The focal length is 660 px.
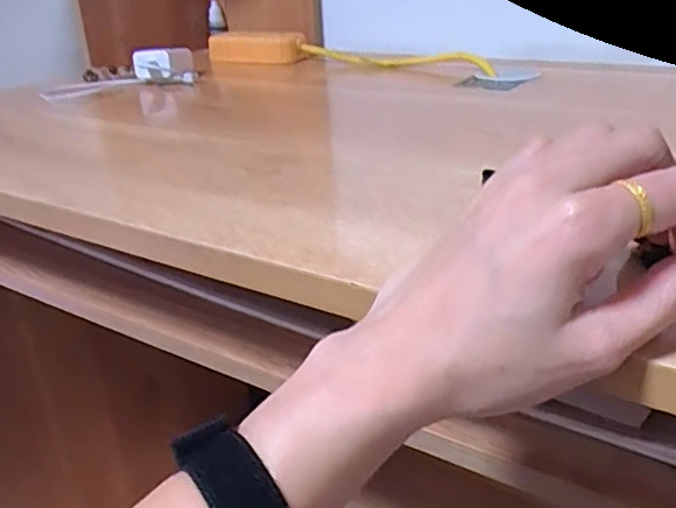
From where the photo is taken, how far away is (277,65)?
819mm

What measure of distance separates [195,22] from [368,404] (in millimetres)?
861

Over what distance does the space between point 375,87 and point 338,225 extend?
50.2 cm

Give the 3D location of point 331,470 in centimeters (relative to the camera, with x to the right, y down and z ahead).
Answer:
(-0.2, 6.9, 21.1)

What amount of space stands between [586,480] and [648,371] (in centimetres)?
12.8

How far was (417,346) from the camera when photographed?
0.726ft

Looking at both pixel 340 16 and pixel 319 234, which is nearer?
pixel 319 234

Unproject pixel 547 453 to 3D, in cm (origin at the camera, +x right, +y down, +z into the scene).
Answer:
(10.7, 10.2, 33.9)

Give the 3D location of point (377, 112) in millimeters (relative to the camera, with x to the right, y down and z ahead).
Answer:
(49, -176, 825)

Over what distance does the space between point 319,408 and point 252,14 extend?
2.595ft

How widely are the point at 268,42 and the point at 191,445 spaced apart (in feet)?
2.213

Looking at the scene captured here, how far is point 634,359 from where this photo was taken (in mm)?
225

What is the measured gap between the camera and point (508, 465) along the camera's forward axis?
0.338m

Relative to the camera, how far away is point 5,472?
31.63 inches

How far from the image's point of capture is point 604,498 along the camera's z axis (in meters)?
0.319

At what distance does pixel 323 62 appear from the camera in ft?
2.815

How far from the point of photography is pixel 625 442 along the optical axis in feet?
1.082

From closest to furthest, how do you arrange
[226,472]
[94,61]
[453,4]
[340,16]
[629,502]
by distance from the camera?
[226,472] < [629,502] < [94,61] < [340,16] < [453,4]

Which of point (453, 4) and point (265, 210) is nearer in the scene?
point (265, 210)

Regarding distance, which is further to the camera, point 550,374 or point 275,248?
point 275,248

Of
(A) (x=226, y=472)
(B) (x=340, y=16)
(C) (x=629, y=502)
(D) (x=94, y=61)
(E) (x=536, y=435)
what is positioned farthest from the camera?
(B) (x=340, y=16)

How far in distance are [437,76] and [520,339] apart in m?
0.542

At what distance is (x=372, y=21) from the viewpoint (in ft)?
3.150
